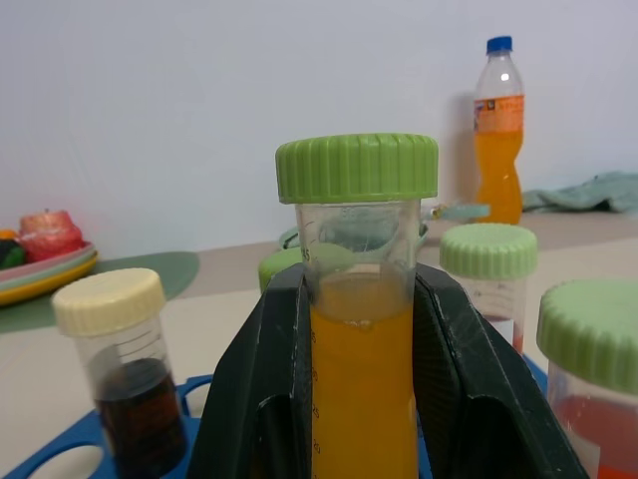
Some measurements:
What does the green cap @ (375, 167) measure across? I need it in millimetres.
Close to 12 millimetres.
